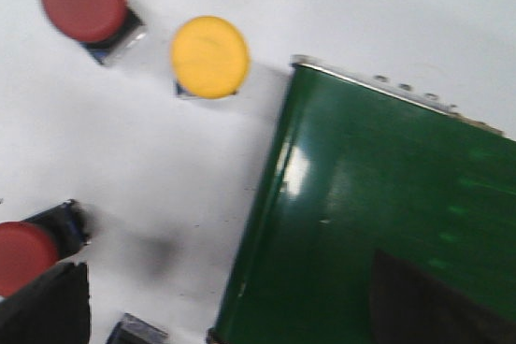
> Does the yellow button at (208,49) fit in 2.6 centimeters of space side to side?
No.
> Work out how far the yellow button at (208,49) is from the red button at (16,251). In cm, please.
13.3 centimeters.
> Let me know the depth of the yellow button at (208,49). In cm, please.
21.7 centimeters.
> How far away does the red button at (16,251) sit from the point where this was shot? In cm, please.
22.1 centimeters.
